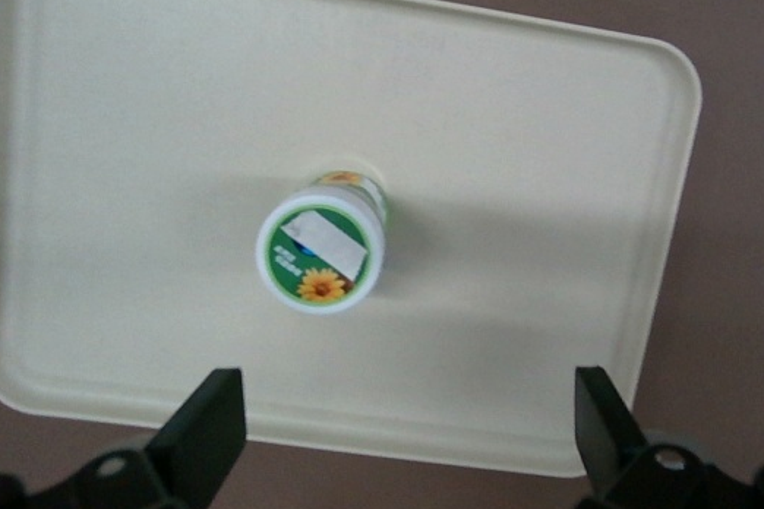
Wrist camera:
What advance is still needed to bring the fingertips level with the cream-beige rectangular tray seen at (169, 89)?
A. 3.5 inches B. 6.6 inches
B. 6.6 inches
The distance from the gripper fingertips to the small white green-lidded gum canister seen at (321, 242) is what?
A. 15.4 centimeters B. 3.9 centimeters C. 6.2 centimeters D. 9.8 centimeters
D. 9.8 centimeters
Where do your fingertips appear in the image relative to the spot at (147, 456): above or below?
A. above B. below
A. above
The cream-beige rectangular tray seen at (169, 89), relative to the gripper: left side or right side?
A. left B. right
A. left
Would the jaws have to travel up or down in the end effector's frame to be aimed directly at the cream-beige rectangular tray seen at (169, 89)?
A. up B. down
A. up
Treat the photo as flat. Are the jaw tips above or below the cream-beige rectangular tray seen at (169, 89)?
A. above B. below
B. below
